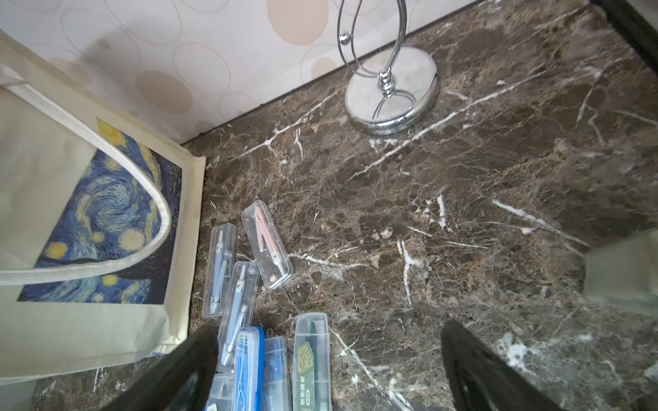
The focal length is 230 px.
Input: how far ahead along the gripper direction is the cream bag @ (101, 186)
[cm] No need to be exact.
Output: 20 cm forward.
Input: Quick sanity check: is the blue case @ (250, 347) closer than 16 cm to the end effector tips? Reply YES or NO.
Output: NO
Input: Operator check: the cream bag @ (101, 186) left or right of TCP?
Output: Left, no doubt.
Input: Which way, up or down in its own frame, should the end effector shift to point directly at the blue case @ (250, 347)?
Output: Move the gripper down.
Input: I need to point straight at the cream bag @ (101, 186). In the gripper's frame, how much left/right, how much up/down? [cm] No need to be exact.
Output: Shift 29 cm left and 2 cm down.
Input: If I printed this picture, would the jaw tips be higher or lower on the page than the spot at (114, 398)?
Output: In the picture, the jaw tips appear higher than the spot at (114, 398).
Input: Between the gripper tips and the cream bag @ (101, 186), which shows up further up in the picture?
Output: In the picture, the cream bag @ (101, 186) appears further up.
